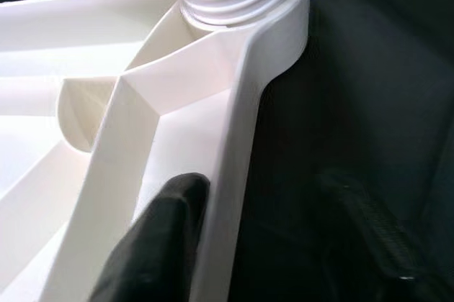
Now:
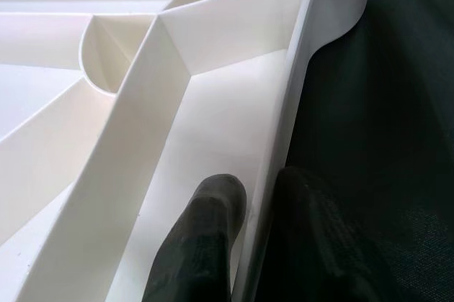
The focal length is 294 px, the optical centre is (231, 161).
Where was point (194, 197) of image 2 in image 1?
on the gripper
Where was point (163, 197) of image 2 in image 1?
hidden
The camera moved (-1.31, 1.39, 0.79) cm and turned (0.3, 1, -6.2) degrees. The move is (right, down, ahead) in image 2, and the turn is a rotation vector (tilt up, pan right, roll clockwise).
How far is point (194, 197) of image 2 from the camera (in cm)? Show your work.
Same point in image 1: it moves with the camera, so can't triangulate
Depth by eye ≈ 8.3 cm
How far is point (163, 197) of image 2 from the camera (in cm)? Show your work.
Same point in image 1: hidden, so can't triangulate
Depth by eye ≈ 12.7 cm
